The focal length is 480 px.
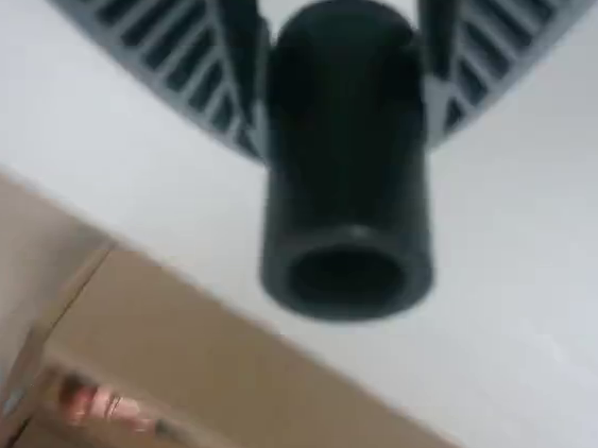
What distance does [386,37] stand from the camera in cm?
7.3

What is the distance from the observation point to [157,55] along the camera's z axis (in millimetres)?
59

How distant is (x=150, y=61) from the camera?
0.194ft

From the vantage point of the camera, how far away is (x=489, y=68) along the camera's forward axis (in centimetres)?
6.1

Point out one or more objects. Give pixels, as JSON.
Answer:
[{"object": "black sleeve", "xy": [344, 159]}]

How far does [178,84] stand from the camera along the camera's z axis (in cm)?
6.3

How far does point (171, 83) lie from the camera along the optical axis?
6.3 cm

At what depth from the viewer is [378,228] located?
6.2cm
